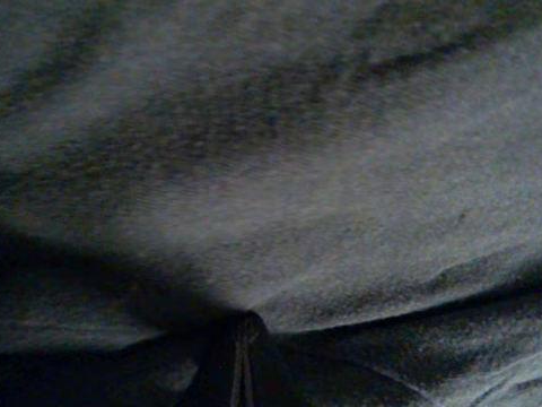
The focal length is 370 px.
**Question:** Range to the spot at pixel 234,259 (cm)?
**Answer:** 8.6 centimeters

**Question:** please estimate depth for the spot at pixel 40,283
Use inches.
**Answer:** 3.0 inches

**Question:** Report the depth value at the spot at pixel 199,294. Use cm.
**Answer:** 8.9 centimeters

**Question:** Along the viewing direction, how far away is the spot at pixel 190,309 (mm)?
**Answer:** 90 millimeters

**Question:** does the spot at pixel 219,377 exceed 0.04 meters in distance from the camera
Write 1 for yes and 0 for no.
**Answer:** 1

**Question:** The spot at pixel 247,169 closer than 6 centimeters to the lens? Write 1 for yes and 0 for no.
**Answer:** 0

